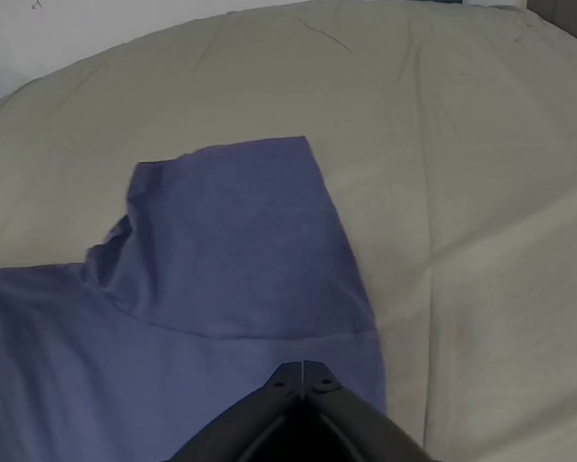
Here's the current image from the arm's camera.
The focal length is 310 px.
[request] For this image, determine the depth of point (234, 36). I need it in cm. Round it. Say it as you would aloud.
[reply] Fifty-one centimetres.
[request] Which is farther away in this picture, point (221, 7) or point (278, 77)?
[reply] Point (221, 7).
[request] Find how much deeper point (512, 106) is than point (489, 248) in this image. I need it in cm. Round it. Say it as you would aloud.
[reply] Eight centimetres.
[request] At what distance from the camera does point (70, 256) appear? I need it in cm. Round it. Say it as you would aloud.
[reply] Twenty-five centimetres.
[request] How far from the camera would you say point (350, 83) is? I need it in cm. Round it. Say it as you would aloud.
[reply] Thirty-four centimetres.
